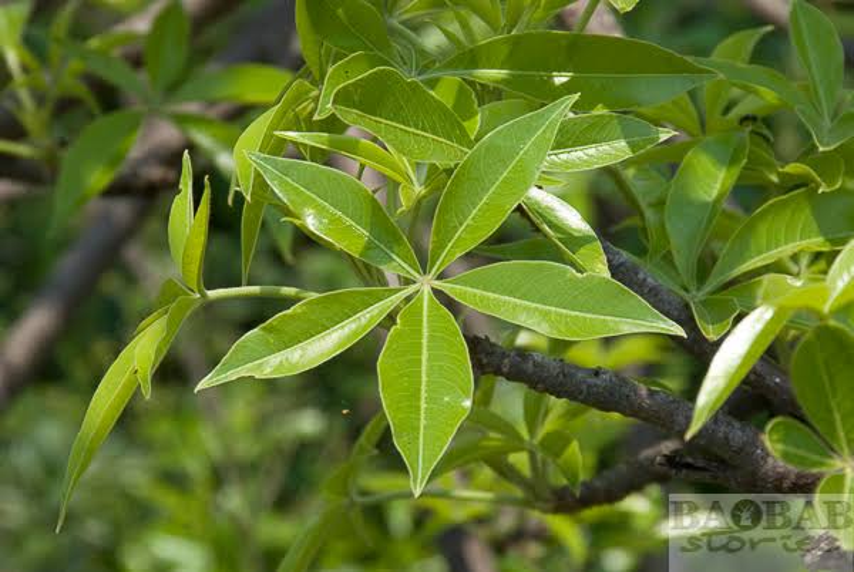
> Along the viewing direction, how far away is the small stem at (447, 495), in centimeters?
98.6
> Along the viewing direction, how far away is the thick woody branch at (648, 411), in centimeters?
81.3
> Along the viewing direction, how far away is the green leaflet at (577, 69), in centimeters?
79.9
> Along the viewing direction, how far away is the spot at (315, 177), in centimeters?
75.4
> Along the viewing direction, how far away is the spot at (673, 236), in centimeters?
85.7
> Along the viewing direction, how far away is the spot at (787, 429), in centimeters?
76.4
